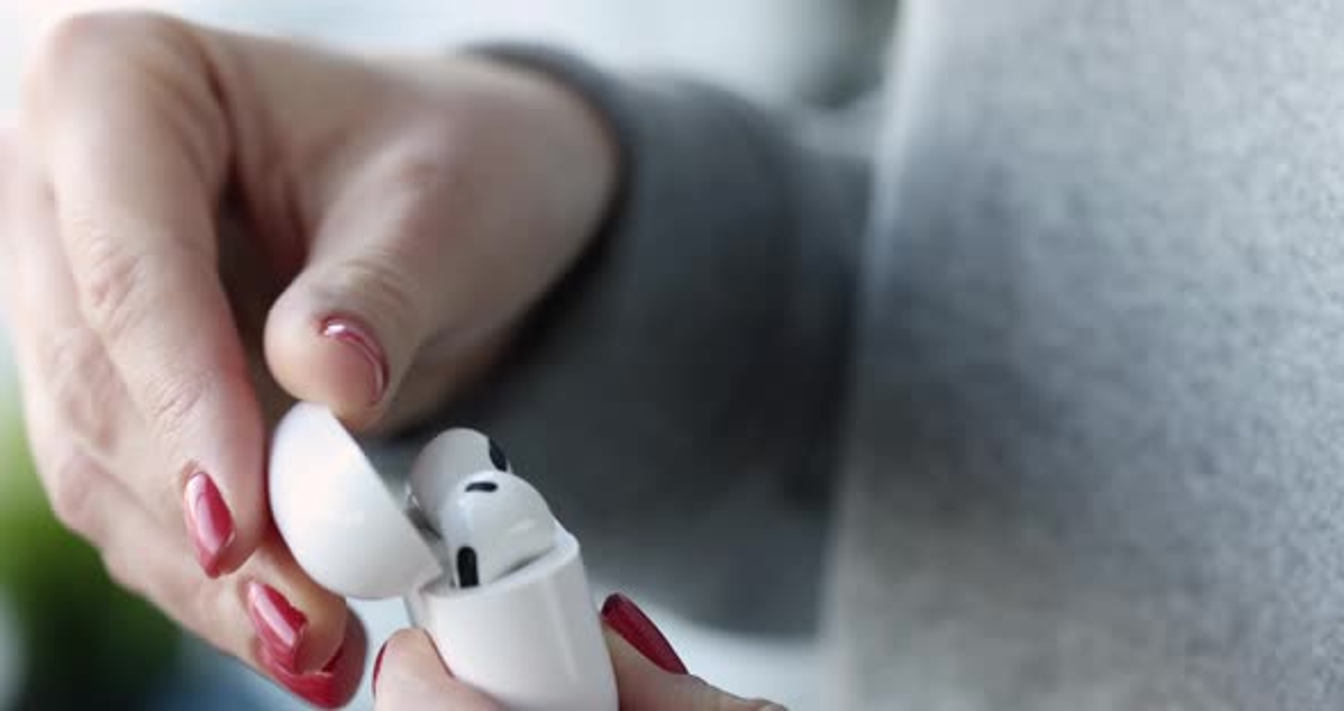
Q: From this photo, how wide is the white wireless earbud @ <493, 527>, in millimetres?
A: 17
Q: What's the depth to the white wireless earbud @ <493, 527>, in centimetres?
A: 35.2
